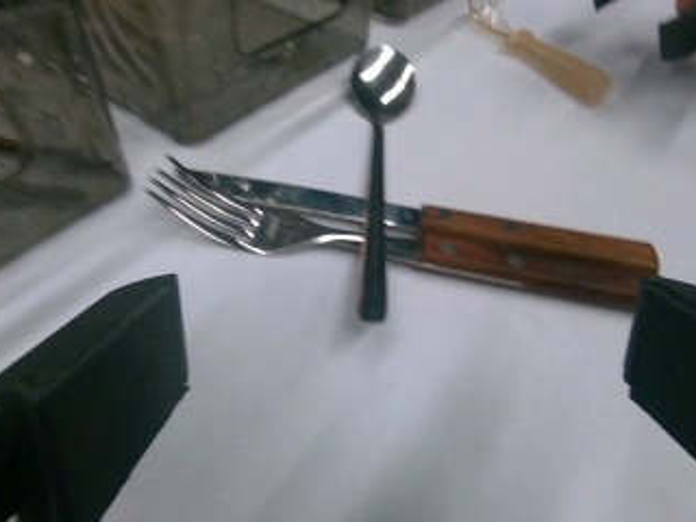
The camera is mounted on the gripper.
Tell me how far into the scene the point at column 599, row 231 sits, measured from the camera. Approximately 8.3 in.
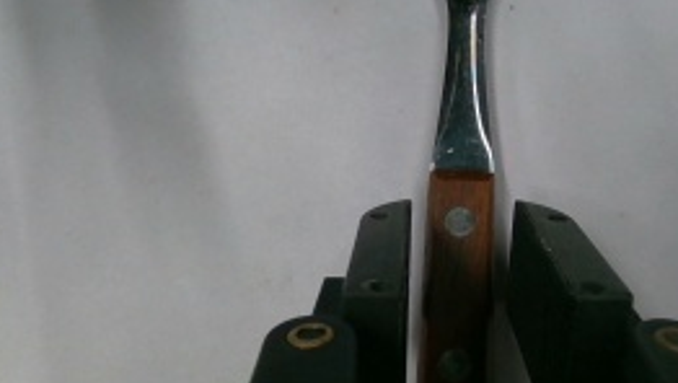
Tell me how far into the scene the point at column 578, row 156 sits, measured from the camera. Approximately 4.5 in.
